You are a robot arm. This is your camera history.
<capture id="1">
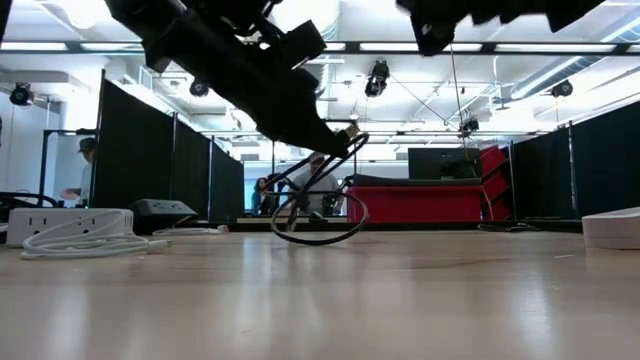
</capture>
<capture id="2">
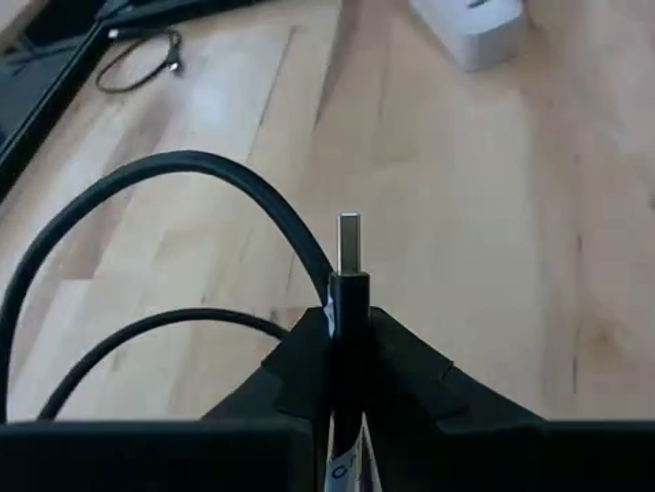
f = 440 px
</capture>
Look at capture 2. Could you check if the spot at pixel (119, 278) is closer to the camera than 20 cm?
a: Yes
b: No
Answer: b: No
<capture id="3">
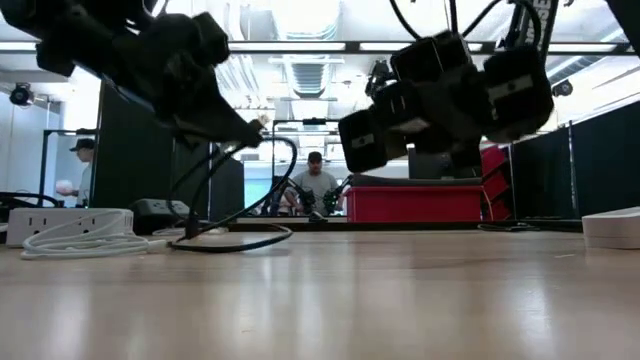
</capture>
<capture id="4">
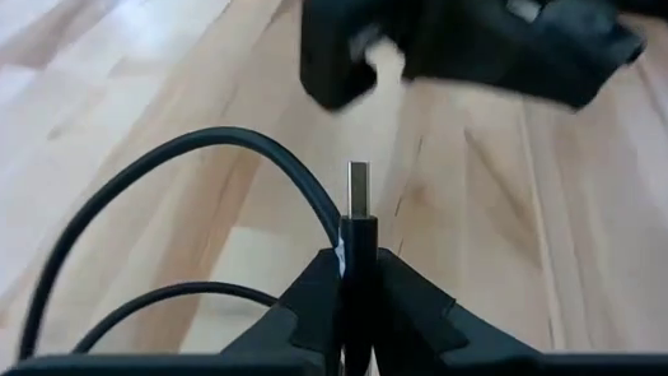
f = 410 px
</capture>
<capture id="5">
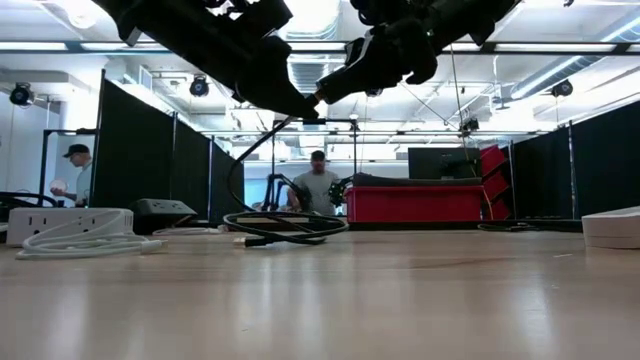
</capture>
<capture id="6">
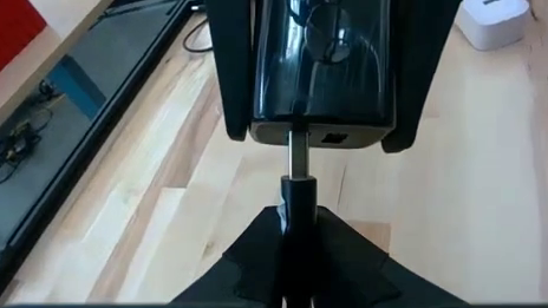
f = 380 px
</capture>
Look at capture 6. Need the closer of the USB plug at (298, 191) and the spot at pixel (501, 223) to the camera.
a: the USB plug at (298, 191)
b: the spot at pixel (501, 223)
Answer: a: the USB plug at (298, 191)
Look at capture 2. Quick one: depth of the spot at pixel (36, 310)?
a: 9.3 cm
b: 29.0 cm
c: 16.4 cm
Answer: b: 29.0 cm
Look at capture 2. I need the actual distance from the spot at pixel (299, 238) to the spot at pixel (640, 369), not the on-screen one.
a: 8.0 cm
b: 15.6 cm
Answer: b: 15.6 cm
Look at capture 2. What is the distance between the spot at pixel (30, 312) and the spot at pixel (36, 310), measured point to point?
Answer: 0.4 cm.
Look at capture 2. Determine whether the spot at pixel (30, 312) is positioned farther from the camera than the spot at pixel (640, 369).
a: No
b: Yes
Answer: b: Yes
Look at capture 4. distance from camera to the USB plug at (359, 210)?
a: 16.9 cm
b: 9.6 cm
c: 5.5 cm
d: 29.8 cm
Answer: b: 9.6 cm
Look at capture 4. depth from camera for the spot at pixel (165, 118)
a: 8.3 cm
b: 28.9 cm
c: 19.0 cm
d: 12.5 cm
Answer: b: 28.9 cm
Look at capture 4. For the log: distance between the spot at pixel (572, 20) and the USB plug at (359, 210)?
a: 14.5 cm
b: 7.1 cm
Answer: a: 14.5 cm
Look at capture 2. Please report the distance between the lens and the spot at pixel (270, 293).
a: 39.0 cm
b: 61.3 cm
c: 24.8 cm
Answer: c: 24.8 cm
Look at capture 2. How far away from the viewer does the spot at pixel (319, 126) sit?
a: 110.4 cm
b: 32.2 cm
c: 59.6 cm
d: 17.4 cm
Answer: b: 32.2 cm
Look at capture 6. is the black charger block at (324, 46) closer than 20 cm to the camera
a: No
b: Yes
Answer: b: Yes
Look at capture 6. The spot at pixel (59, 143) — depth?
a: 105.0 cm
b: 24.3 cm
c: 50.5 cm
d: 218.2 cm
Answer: d: 218.2 cm
